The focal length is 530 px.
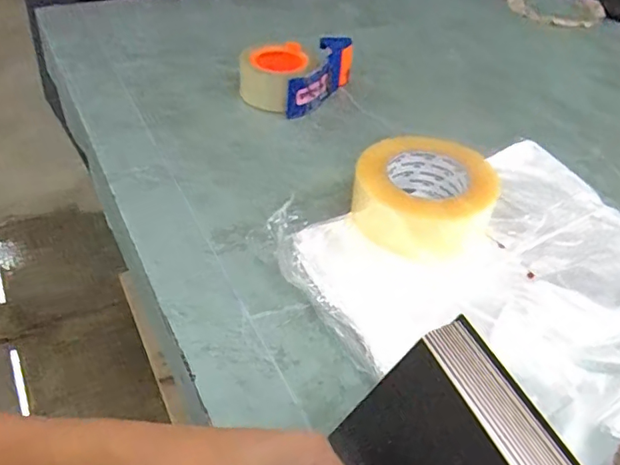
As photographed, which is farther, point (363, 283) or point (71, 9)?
point (71, 9)

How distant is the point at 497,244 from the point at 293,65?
39.5 cm

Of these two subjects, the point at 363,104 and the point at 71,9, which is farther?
the point at 71,9

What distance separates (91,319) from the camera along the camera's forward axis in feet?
4.89

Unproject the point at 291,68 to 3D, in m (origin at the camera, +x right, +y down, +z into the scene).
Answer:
(-0.027, -0.230, 0.742)

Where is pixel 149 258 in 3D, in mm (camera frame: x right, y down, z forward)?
(-153, 24, 505)

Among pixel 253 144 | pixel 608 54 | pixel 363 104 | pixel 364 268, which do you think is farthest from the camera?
pixel 608 54

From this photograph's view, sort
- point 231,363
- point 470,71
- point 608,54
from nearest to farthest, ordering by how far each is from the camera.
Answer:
point 231,363 → point 470,71 → point 608,54

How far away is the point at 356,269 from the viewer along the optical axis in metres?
0.48

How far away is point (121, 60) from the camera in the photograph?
807mm

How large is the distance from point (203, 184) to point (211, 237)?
90 mm

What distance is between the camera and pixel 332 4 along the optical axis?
3.885 feet

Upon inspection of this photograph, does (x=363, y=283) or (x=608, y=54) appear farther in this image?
(x=608, y=54)

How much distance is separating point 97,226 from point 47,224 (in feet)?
0.56

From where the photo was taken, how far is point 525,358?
1.310 ft

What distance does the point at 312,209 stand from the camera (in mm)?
559

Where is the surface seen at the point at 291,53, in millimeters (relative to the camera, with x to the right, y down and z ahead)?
(-25, -248, 734)

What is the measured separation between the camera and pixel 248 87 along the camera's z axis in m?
0.72

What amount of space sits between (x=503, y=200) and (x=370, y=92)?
0.32 meters

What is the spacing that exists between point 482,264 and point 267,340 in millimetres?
208

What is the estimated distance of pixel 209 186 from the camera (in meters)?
0.59

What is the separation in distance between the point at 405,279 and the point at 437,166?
138 millimetres

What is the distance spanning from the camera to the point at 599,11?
1.11 m
